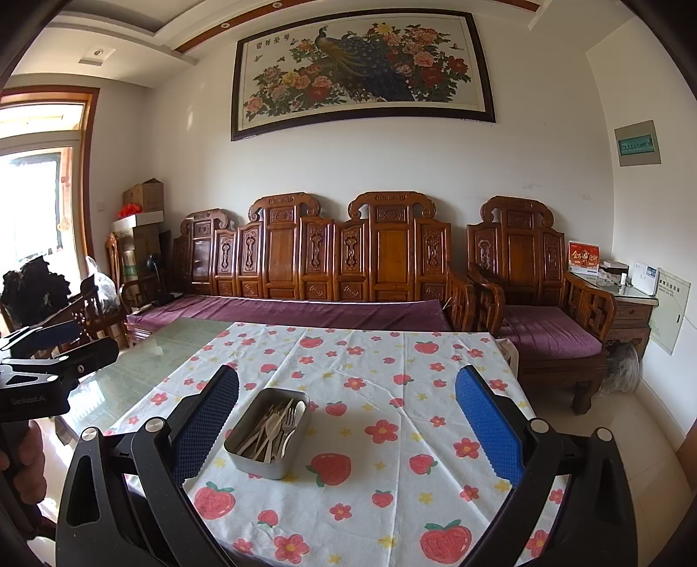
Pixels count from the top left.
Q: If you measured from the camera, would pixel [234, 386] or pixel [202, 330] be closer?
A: pixel [234, 386]
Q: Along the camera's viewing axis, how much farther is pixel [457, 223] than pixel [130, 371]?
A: 32.7 inches
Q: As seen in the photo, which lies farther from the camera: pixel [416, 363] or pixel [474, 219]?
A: pixel [474, 219]
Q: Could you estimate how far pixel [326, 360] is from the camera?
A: 31.4 inches
